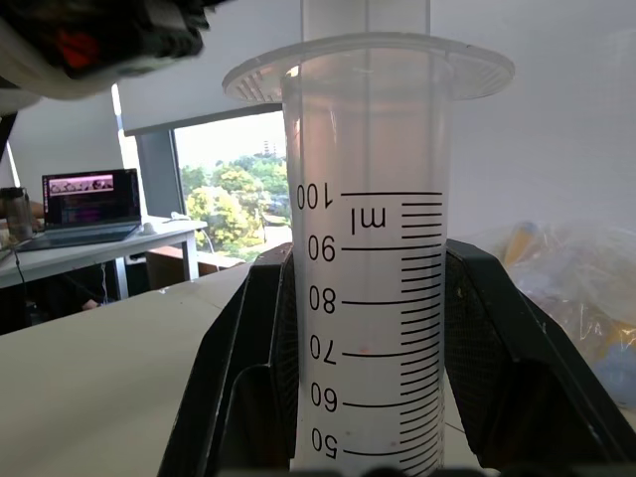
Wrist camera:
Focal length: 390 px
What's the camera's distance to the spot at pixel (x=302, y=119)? 3.0 inches
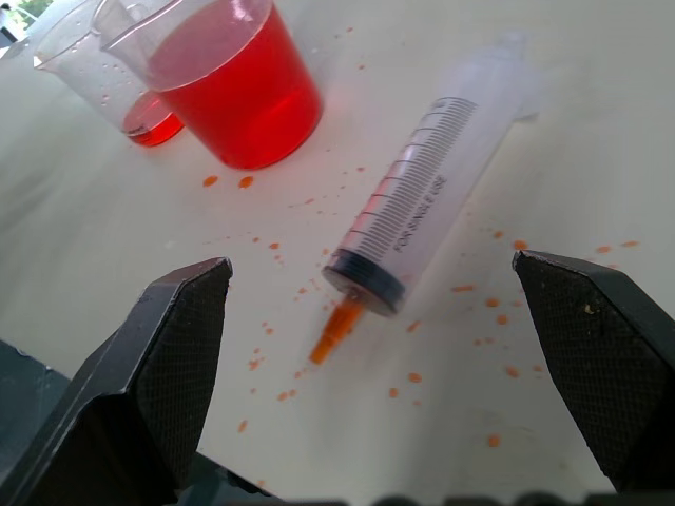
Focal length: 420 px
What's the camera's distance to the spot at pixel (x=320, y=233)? 9.1 inches
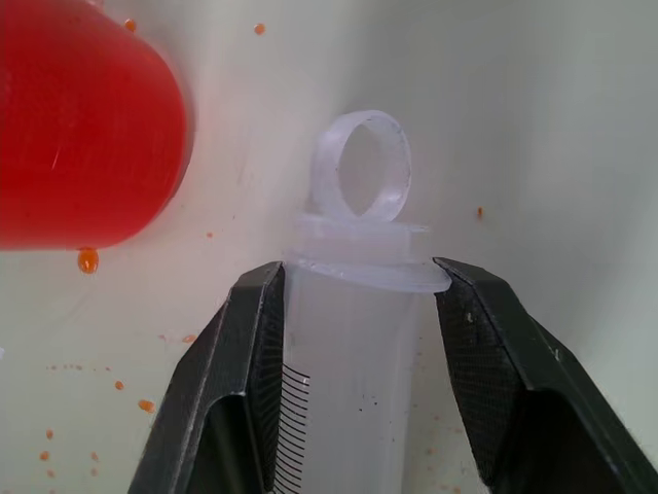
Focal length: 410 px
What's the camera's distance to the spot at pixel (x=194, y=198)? 5.5 inches
